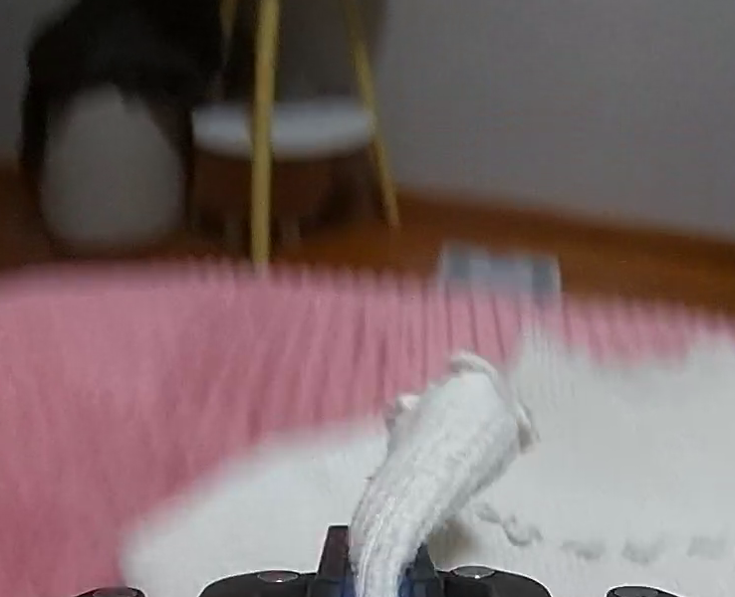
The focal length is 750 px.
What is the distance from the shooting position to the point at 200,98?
5.136 ft

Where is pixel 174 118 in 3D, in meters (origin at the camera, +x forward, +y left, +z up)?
(1.554, 0.414, 0.393)

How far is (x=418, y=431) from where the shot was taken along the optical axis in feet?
0.524

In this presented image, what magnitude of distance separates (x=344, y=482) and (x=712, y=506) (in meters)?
0.137

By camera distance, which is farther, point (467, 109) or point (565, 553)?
point (467, 109)

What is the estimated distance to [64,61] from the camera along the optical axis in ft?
4.699

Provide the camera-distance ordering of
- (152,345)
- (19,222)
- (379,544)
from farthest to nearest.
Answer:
(19,222), (152,345), (379,544)

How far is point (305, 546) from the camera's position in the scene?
0.214 metres

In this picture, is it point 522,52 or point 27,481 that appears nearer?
point 27,481

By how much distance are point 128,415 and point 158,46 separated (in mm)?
1323

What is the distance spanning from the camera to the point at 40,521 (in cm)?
25.3

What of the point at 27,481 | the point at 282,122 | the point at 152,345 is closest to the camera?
the point at 27,481

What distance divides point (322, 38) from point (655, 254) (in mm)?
936

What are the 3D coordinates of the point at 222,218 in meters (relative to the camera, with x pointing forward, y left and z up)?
(1.678, 0.328, 0.185)

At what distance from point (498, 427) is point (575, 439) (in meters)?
0.126

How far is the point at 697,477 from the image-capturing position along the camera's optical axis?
263 mm

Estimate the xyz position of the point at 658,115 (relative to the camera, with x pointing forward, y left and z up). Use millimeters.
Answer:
(1580, -659, 424)

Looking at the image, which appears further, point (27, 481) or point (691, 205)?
point (691, 205)

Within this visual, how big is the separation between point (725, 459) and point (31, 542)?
270mm

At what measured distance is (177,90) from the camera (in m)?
1.517

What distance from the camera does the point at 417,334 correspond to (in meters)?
0.371

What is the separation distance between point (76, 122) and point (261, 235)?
0.493 metres

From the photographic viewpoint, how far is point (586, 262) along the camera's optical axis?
1.665 meters
